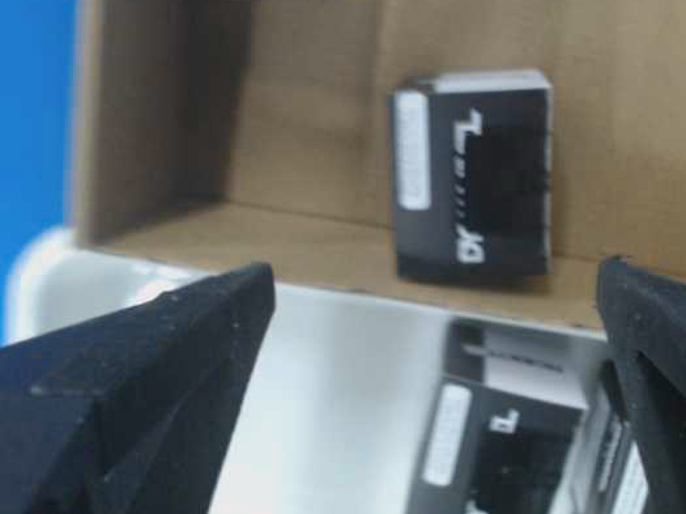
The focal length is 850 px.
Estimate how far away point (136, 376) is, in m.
0.10
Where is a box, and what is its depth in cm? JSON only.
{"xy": [472, 178], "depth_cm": 24.8}
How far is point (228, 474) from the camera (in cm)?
34.5
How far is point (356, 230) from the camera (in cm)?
30.2
